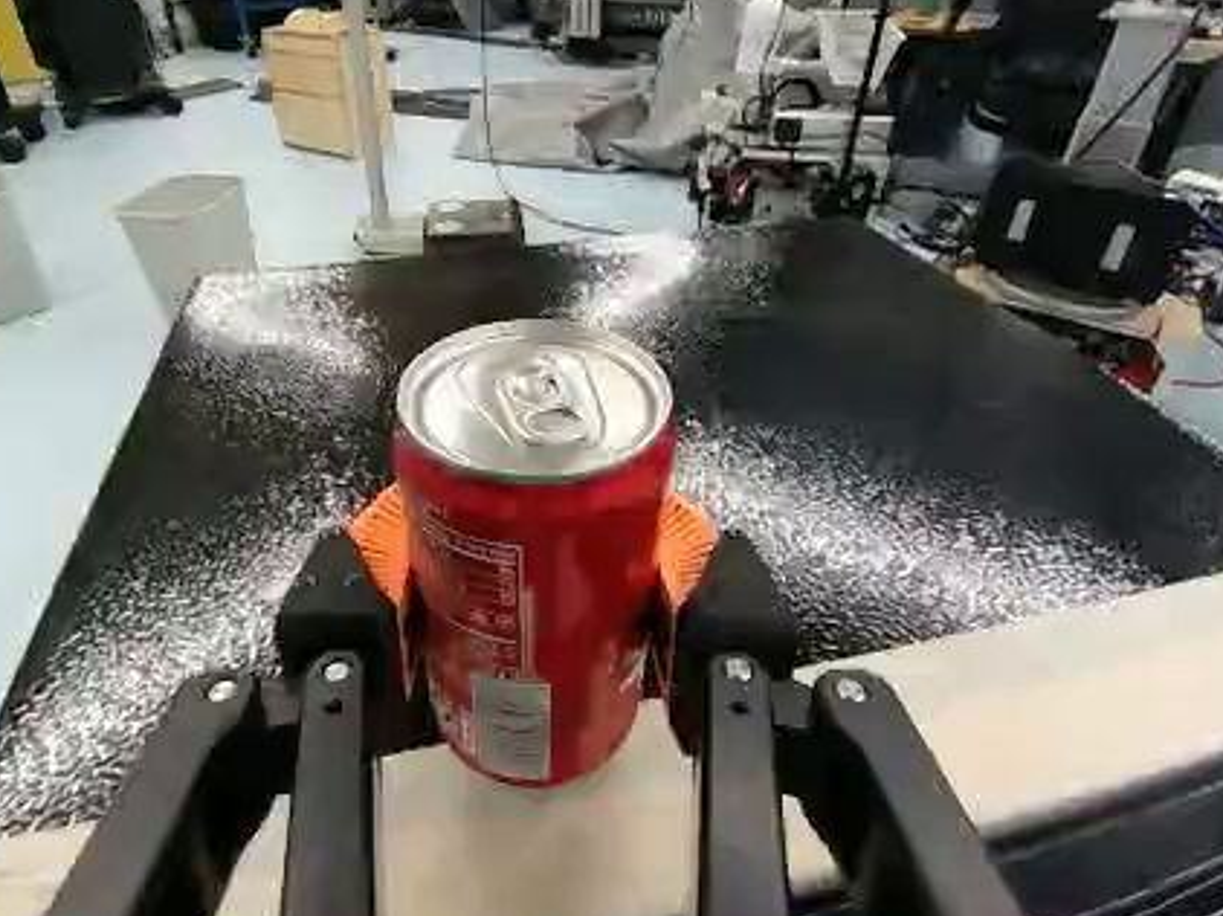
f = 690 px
[INFO] the red metal can located at (534, 601) maximum length (mm): 113
[INFO] the red metal can located at (534, 601)_width (mm): 48
